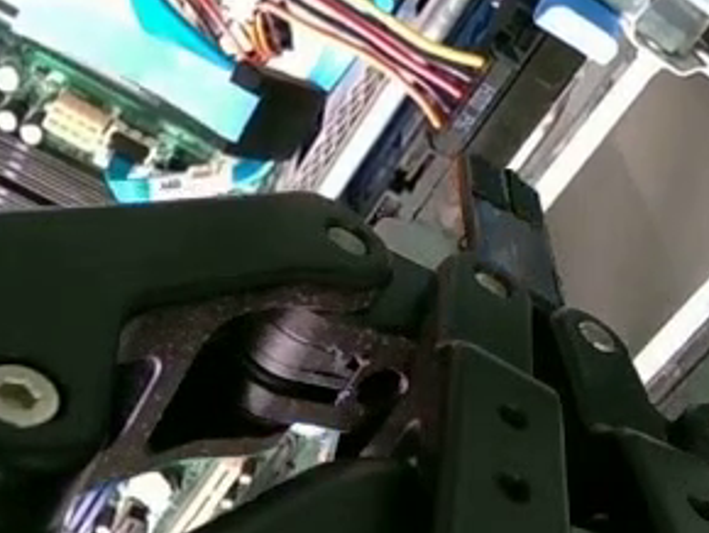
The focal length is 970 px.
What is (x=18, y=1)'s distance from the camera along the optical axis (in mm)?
346

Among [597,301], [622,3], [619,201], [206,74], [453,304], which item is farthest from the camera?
[619,201]

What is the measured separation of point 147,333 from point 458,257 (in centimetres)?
4.8

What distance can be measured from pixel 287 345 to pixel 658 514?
44 mm

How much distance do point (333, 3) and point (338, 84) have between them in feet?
0.307

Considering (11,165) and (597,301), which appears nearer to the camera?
(597,301)

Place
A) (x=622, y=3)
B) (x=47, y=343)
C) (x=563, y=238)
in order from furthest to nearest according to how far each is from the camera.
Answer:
(x=563, y=238) → (x=622, y=3) → (x=47, y=343)

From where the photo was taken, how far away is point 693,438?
12.1 cm

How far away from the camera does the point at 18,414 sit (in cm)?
7.1

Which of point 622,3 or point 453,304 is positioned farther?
point 622,3

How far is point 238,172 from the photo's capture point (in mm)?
313

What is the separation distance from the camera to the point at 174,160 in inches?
14.26

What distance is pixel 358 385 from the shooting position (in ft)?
0.381

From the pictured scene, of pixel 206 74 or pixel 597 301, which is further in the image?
pixel 597 301

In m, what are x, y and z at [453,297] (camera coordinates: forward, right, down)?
(0.114, 0.012, 0.004)

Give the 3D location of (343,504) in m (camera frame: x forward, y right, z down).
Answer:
(0.083, -0.001, 0.021)

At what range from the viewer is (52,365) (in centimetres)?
7.6

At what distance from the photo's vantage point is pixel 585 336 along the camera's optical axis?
12.7 centimetres

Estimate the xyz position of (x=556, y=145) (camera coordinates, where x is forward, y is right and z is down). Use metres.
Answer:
(0.210, 0.044, -0.026)

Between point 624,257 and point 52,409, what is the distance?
248 mm

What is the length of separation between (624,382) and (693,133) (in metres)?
0.189

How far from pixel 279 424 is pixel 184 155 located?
0.262 metres

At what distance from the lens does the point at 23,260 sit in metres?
0.086
